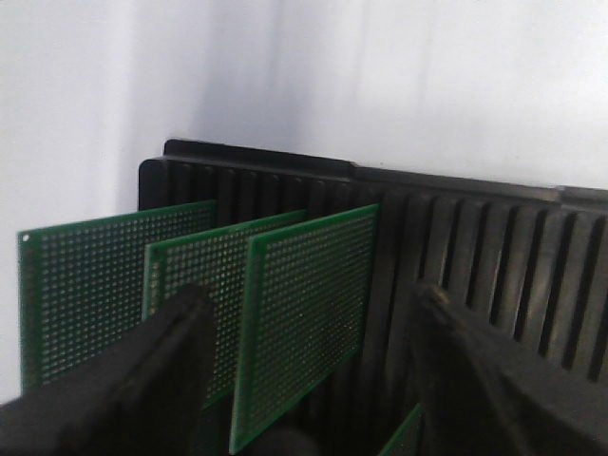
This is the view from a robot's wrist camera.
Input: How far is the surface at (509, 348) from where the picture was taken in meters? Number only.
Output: 0.085
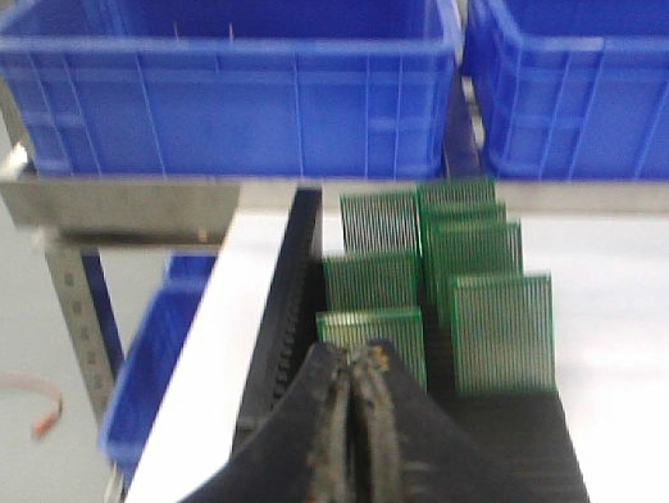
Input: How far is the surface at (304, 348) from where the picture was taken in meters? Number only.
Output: 0.373
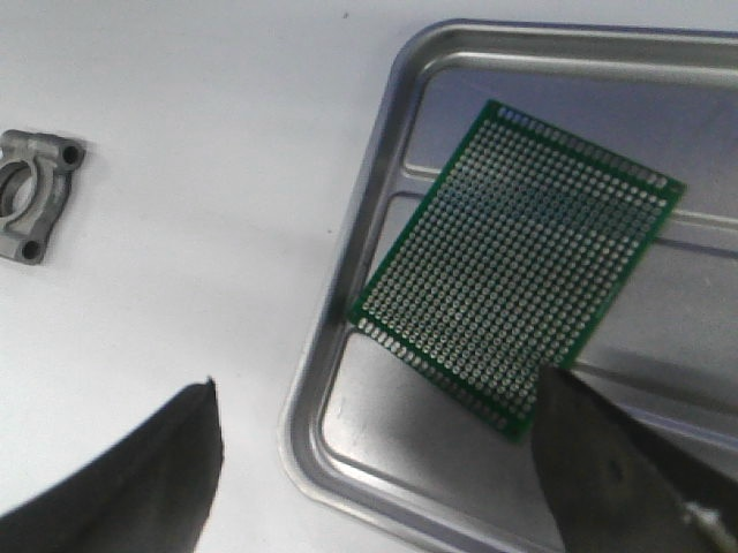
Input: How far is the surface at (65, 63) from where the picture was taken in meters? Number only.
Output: 0.256
